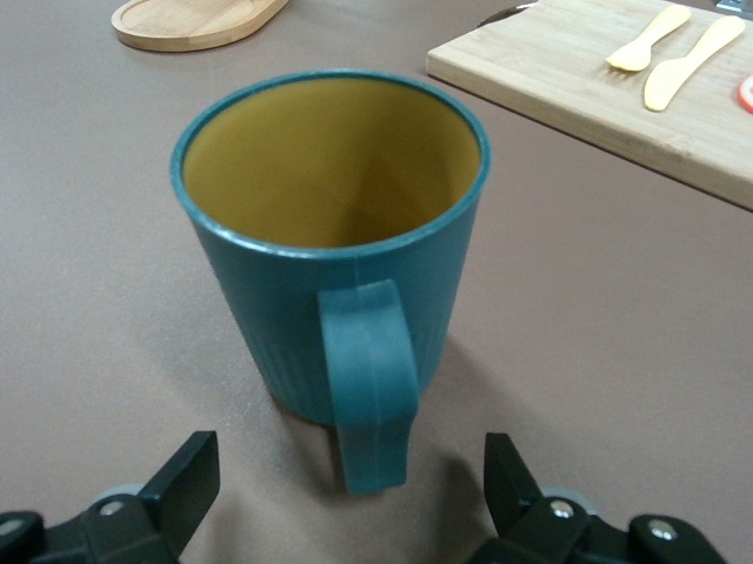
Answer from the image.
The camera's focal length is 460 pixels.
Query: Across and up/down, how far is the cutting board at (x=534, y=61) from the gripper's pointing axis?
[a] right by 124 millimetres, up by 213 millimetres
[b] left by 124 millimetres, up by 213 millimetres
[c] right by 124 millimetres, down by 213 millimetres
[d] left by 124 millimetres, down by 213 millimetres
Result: a
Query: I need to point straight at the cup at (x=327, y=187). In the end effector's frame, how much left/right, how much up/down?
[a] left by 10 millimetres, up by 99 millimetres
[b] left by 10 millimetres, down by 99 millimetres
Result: a
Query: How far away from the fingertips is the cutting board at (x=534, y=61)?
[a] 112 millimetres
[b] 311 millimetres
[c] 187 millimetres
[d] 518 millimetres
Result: b
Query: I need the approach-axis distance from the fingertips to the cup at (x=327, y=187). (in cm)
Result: 2.0 centimetres
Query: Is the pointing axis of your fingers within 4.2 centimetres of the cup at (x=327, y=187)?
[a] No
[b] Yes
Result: a
